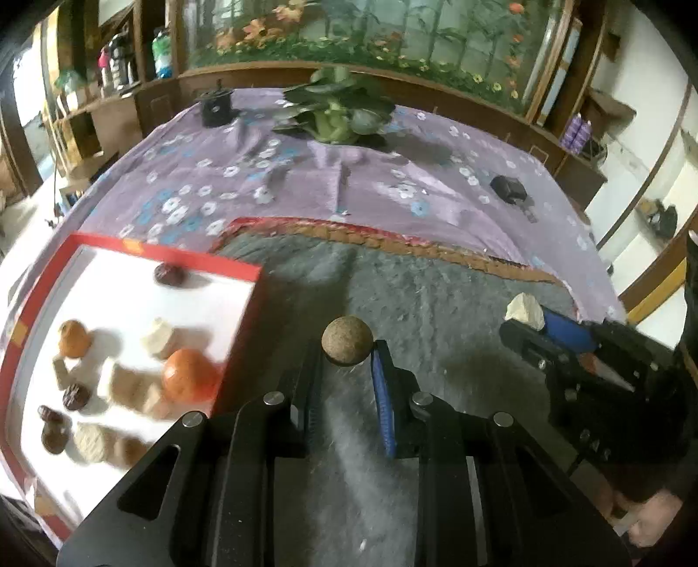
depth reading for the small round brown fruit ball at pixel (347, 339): 109 mm.
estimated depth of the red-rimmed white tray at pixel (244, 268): 176 mm.
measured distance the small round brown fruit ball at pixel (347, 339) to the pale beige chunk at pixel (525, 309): 112 mm.
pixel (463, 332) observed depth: 203 mm.
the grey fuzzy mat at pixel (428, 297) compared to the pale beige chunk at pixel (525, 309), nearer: The pale beige chunk.
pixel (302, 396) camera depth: 81 mm.
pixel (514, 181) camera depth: 338 mm.
